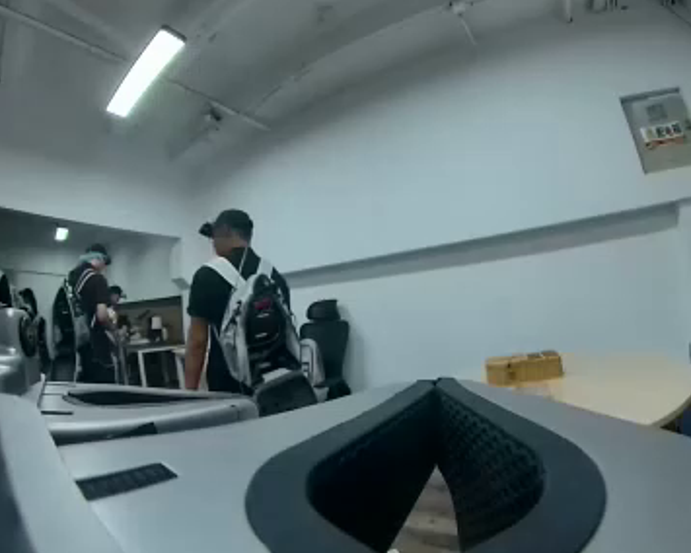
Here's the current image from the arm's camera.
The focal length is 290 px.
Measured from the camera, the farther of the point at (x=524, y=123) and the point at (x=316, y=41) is the point at (x=316, y=41).
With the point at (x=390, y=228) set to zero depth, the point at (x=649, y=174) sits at -1.2 m.
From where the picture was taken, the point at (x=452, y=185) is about 1.9 m away.
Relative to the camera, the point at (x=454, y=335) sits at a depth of 2.0 m.
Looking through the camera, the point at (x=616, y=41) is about 1.1 m away.
